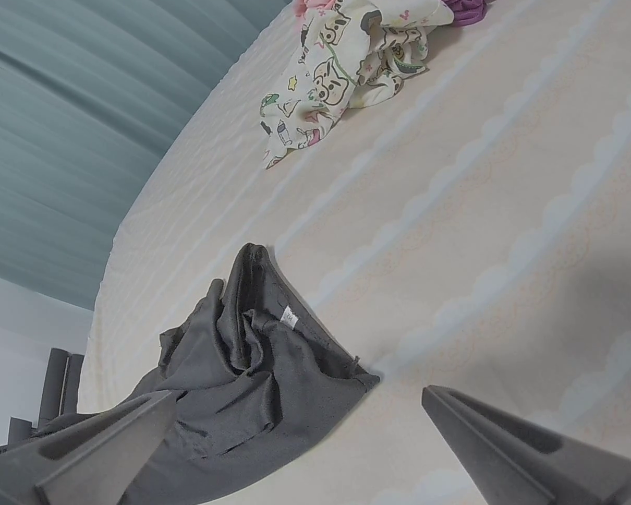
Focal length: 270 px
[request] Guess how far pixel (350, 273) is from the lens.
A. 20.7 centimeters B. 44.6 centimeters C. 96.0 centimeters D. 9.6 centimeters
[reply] A. 20.7 centimeters
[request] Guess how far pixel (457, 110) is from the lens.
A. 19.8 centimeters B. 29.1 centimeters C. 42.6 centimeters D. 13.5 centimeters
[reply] A. 19.8 centimeters
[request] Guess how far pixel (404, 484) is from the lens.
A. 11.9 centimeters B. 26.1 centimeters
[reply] A. 11.9 centimeters
